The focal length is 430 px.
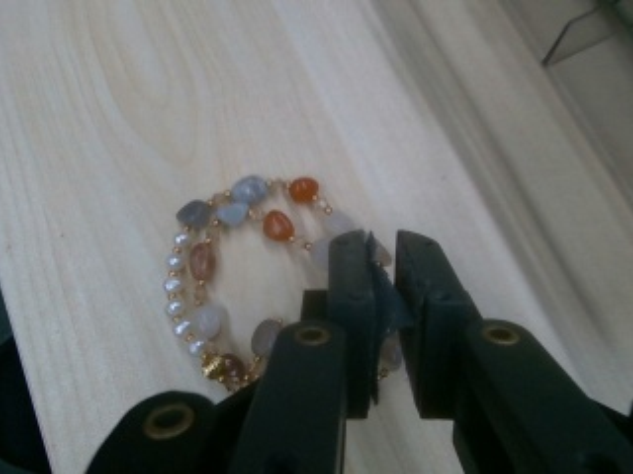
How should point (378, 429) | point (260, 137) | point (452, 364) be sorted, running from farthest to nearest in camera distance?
point (260, 137), point (378, 429), point (452, 364)

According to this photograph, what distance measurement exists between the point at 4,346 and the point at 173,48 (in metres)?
0.143

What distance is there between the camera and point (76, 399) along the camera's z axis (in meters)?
0.121

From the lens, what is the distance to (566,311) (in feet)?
0.397

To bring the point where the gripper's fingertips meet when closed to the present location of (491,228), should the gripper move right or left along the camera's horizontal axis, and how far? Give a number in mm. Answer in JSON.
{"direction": "right", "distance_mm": 38}

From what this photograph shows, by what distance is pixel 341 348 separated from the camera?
68mm

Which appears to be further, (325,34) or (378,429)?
(325,34)

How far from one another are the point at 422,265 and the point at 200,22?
0.385 feet

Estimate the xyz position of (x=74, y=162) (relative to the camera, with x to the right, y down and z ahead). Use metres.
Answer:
(-0.076, -0.023, 0.138)

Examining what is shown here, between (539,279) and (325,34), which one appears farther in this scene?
(325,34)

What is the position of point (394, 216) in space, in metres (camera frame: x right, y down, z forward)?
(0.024, -0.006, 0.130)

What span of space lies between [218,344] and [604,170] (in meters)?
0.129

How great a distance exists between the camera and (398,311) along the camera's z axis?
87mm

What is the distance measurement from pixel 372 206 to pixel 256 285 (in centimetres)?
4.2

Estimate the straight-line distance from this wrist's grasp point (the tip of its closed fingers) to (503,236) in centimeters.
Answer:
4.5

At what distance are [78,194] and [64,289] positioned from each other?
0.029 m

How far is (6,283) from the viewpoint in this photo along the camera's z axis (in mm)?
130

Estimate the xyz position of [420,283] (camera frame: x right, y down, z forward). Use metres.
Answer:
(0.020, 0.009, 0.082)

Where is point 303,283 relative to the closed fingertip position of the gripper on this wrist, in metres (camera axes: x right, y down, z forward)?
(-0.018, 0.005, 0.014)

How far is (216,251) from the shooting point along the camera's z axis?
0.129 meters

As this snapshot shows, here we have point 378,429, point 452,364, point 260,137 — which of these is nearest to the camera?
point 452,364

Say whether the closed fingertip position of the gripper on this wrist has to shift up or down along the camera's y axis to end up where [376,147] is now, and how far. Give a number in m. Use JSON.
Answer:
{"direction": "up", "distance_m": 0.037}

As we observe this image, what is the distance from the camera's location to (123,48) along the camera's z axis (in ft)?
0.482

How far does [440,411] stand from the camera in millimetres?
79

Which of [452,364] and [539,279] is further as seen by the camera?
[539,279]

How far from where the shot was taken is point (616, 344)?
0.118 m

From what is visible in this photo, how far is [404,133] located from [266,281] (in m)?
0.063
